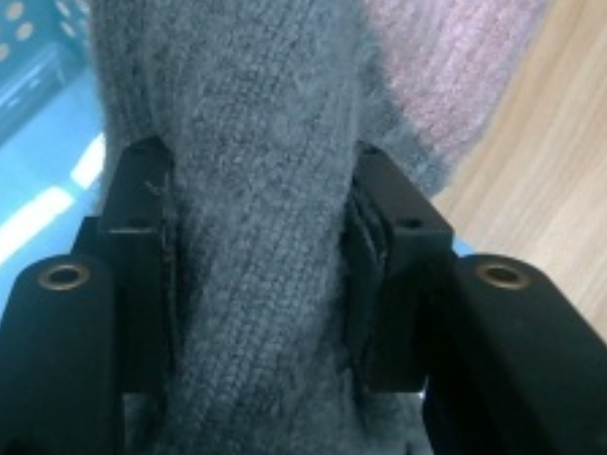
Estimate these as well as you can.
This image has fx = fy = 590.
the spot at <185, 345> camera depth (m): 0.09
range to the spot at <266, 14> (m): 0.09
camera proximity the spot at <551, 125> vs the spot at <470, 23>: spot at <470, 23>
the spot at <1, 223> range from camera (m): 0.25
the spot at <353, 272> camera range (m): 0.09
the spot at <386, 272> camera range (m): 0.08
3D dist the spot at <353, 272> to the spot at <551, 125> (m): 0.26
